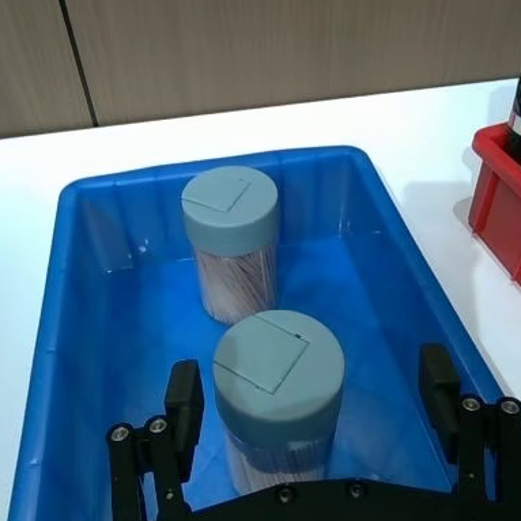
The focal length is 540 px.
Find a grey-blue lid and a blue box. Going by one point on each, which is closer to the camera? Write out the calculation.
Grey-blue lid: at (229, 202), depth ≈ 26.4 cm
Blue box: at (124, 316), depth ≈ 30.8 cm
Depths: 26.4 < 30.8
Answer: grey-blue lid
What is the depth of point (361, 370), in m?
0.283
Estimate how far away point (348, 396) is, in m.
0.271
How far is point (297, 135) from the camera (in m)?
0.473
